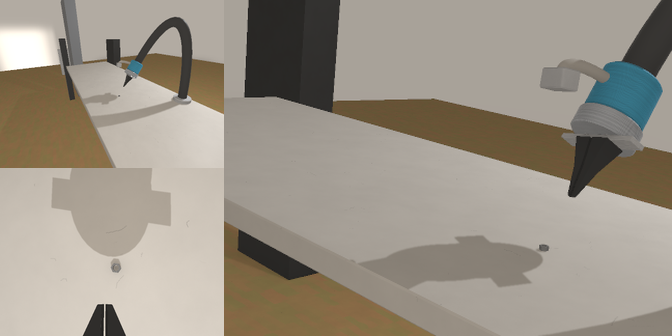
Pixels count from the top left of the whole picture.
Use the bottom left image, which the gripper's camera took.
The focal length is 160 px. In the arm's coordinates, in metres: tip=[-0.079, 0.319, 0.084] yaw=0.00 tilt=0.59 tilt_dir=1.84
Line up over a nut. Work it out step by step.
Nut: pixel (112, 267)
Spot straight below the gripper: (115, 293)
Offset right in the image ≈ -0.002 m
Offset up in the image ≈ 0.027 m
Image right, in the arm's axes = (cos(yaw), sin(yaw)) = (cos(0.00), sin(0.00)) = (1.000, 0.000)
Image up, in the arm's axes = (-sin(yaw), cos(yaw)) = (0.000, 1.000)
Move = offset right · image right + offset up · image up = -0.002 · (1.000, 0.000) + 0.027 · (0.000, 1.000) = (-0.002, 0.027) m
New position = tip + move = (-0.079, 0.319) + (-0.002, 0.027) = (-0.081, 0.346) m
Distance to move = √((-0.002)² + 0.027²) = 0.027 m
Lined up to begin with (within 0.02 m)? 0.027 ≥ 0.02, so no
